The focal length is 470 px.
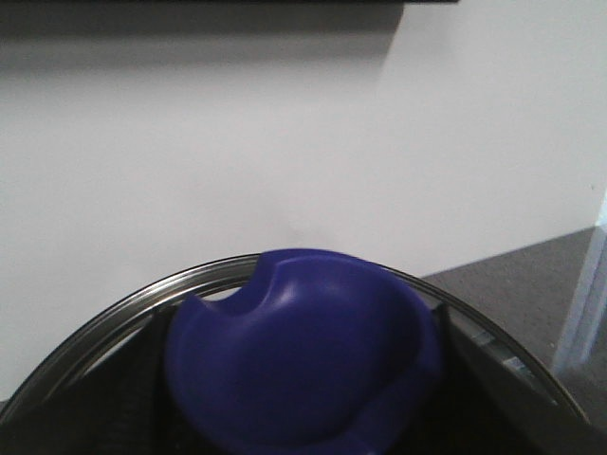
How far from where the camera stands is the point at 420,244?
0.541 meters

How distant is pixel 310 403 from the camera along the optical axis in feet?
0.329

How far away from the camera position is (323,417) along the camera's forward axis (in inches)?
3.88

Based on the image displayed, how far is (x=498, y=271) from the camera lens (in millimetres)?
575

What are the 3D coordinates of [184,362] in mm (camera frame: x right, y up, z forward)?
(-24, -31, 95)

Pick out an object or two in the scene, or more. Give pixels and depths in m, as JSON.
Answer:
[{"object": "purple knob", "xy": [303, 360], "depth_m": 0.106}]

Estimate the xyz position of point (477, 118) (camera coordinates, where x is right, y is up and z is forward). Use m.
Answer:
(0.186, 0.096, 0.504)

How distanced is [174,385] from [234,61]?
1.017 feet

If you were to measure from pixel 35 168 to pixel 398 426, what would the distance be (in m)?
0.323

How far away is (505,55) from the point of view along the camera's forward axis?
19.17 inches

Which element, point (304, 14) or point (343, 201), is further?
point (343, 201)

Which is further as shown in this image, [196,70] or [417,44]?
[417,44]

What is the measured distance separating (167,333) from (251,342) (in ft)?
0.063

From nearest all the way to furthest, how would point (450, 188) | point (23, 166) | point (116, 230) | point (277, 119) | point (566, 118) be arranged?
point (23, 166), point (116, 230), point (277, 119), point (450, 188), point (566, 118)

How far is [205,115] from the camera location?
1.206 feet

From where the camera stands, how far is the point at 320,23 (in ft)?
1.256

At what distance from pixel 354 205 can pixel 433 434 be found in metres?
0.382

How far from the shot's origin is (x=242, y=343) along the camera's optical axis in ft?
0.345
